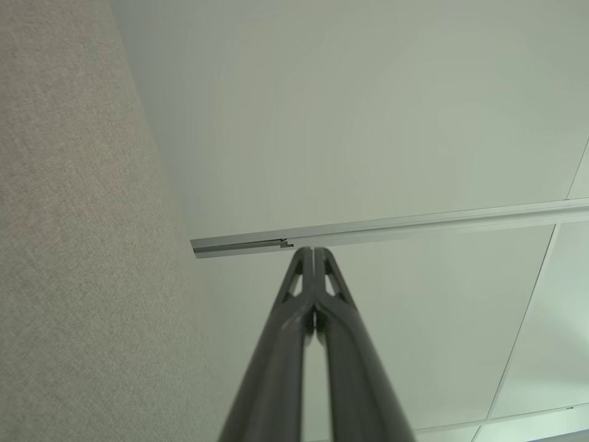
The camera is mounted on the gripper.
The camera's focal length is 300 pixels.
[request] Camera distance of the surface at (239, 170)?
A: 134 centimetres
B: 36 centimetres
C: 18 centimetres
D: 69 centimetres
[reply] D: 69 centimetres
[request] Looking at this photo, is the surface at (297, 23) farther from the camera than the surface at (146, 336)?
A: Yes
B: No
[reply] A: Yes
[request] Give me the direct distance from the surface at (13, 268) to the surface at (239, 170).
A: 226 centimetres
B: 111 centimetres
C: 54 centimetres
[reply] C: 54 centimetres
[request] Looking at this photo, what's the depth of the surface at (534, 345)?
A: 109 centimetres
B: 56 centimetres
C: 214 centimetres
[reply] A: 109 centimetres
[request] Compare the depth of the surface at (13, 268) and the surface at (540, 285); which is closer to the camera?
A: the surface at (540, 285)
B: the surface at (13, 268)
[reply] B: the surface at (13, 268)
